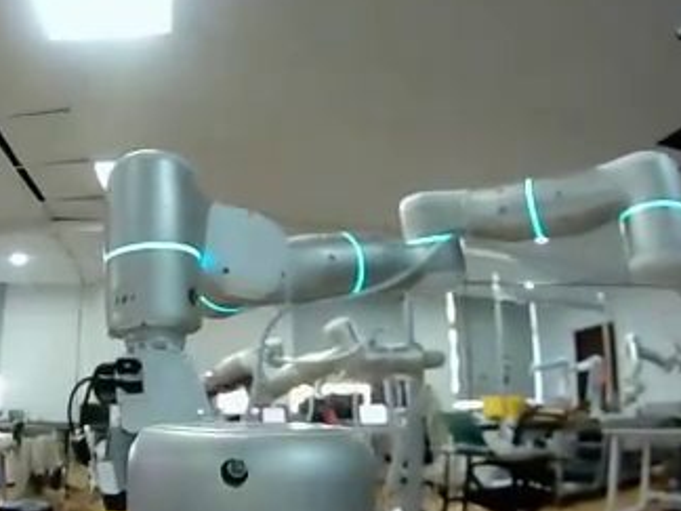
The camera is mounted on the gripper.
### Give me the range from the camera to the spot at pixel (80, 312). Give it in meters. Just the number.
4.24

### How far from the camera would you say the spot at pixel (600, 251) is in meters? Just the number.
4.64

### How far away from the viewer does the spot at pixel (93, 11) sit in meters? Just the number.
1.52

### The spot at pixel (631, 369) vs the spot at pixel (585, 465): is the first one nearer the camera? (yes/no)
yes

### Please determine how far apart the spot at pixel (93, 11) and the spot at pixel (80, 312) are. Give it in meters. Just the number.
3.68

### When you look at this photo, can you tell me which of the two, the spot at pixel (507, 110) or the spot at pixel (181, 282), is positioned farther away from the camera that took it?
spot at pixel (507, 110)

